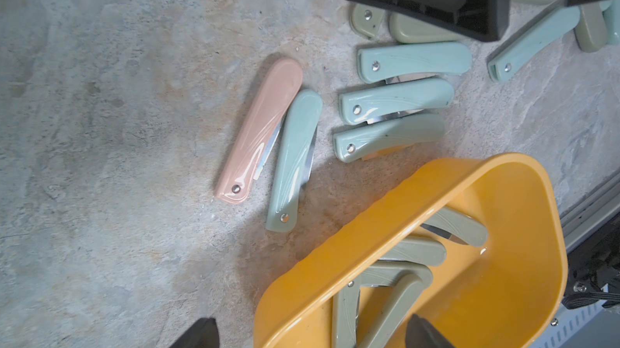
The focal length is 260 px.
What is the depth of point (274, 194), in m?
0.182
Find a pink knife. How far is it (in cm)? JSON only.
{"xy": [283, 79], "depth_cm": 16.6}
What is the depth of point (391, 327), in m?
0.228
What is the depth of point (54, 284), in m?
0.161
